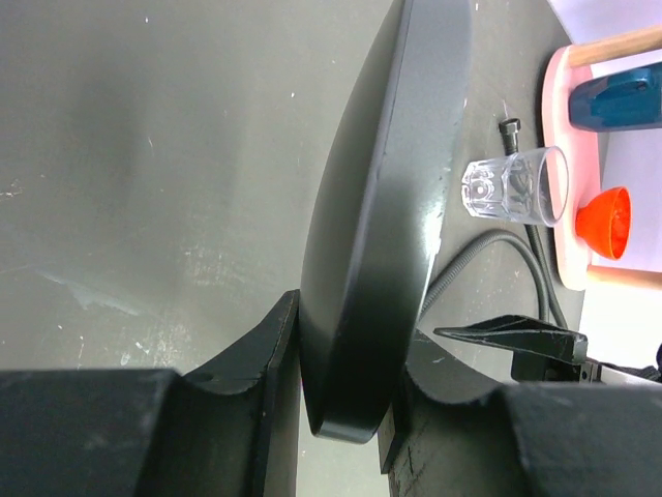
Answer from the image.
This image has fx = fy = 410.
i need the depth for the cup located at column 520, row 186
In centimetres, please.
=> ~41.4 cm
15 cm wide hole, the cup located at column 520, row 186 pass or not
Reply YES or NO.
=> YES
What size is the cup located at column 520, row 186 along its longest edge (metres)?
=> ~0.112 m
